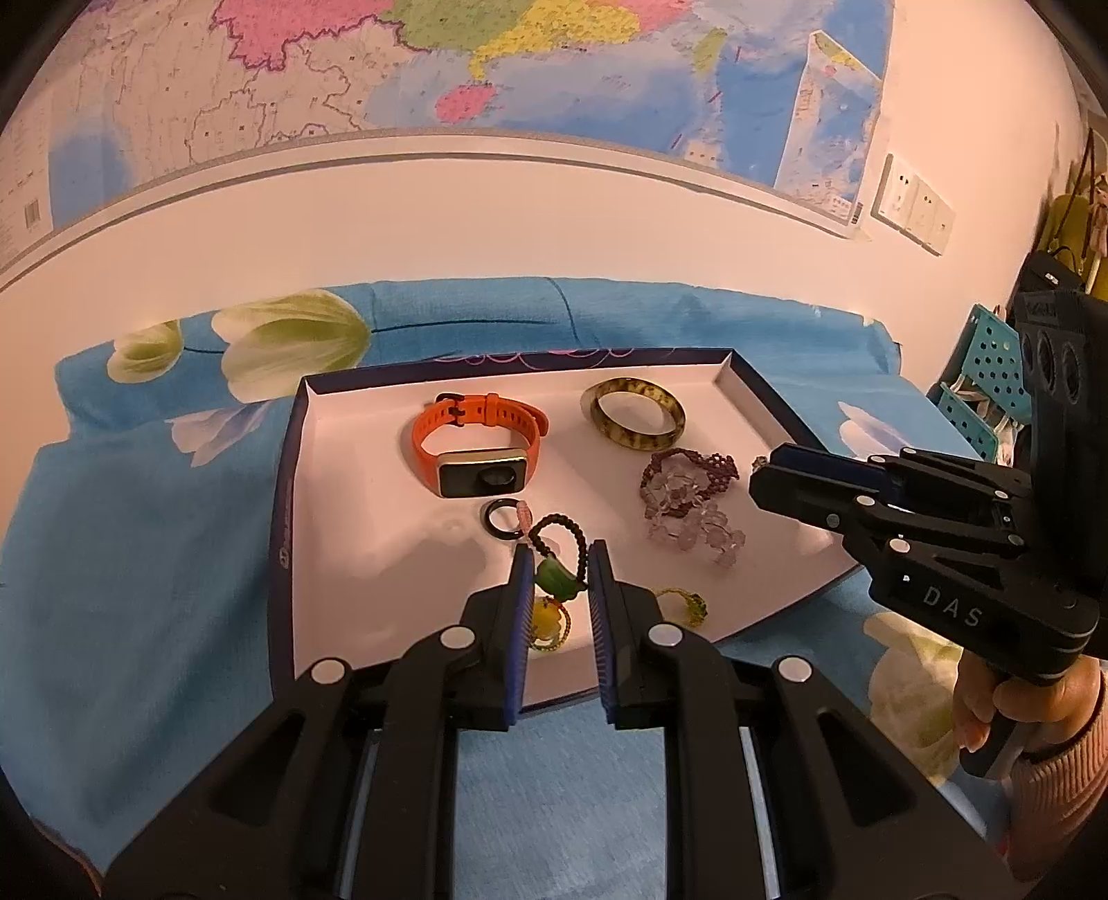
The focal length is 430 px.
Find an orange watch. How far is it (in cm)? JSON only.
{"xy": [459, 473], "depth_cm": 19.0}
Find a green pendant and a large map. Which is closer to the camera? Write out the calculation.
Green pendant: pixel (555, 579), depth: about 12.0 cm
Large map: pixel (590, 79), depth: about 20.9 cm
Depths: 12.0 < 20.9
Closer: green pendant
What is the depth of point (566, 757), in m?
0.125
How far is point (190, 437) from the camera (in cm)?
19.4
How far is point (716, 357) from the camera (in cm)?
29.9
